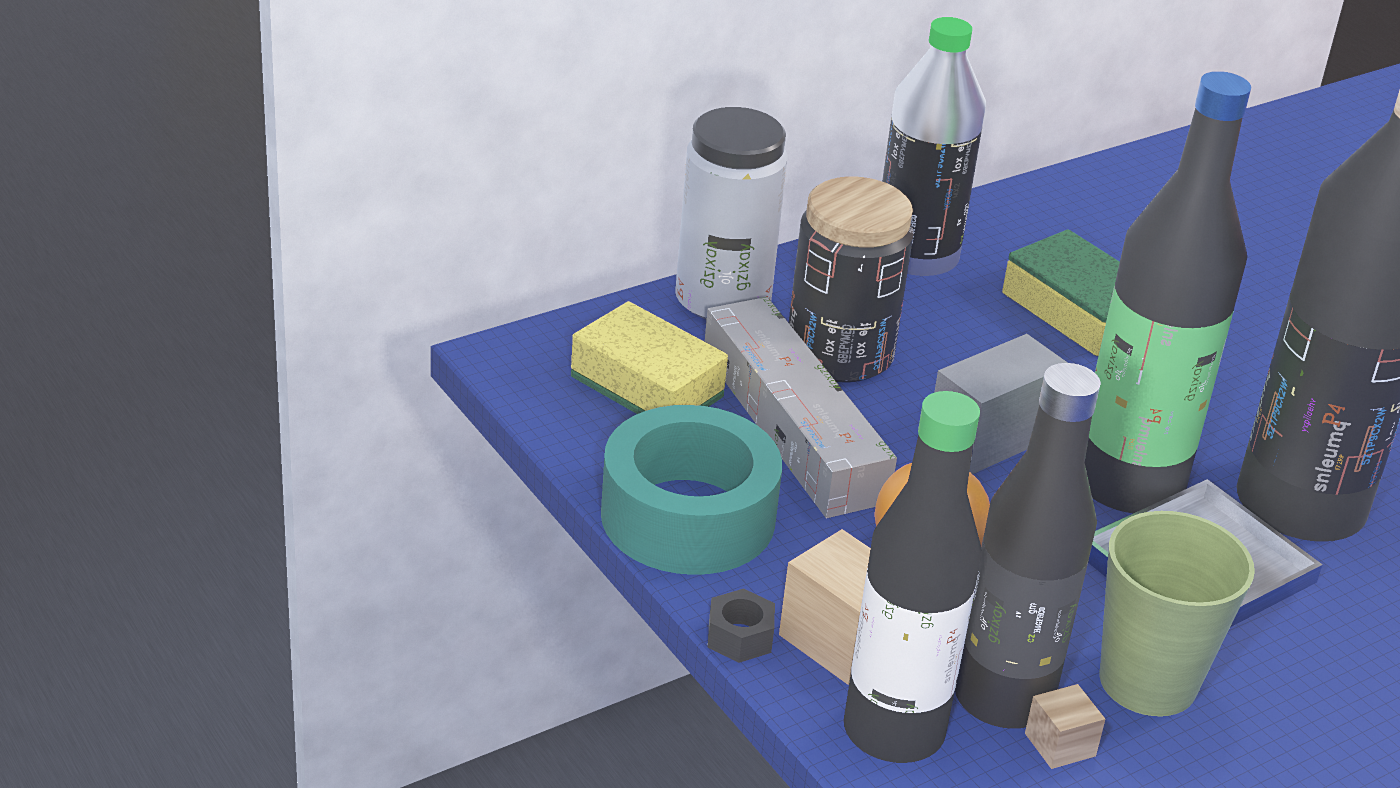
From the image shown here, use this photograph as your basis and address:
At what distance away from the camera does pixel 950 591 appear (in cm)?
118.4

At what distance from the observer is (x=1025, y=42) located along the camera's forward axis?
6.836ft

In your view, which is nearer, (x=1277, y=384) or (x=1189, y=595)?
(x=1189, y=595)

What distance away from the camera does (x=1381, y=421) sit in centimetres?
139.5

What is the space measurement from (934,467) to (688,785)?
1117 millimetres

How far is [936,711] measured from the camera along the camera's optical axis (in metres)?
1.241

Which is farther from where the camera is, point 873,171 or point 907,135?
point 873,171

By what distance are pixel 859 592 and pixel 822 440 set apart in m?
0.169

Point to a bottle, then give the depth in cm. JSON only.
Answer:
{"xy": [1033, 559], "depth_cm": 121.1}

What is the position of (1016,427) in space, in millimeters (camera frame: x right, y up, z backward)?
(213, -23, -1482)

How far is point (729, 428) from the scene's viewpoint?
142.0cm

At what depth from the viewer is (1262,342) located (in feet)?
5.358

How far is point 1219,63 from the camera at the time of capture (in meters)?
2.265

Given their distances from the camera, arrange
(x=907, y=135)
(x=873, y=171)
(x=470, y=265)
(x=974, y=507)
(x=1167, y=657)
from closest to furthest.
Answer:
(x=1167, y=657), (x=974, y=507), (x=907, y=135), (x=470, y=265), (x=873, y=171)

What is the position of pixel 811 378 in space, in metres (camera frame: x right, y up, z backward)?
(0.075, 0.010, -1.485)

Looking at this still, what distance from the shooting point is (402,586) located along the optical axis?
2.018 meters

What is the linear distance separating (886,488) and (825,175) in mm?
705

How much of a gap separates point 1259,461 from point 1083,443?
12.04 inches

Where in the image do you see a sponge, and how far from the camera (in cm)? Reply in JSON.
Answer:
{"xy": [1064, 285], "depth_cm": 160.8}
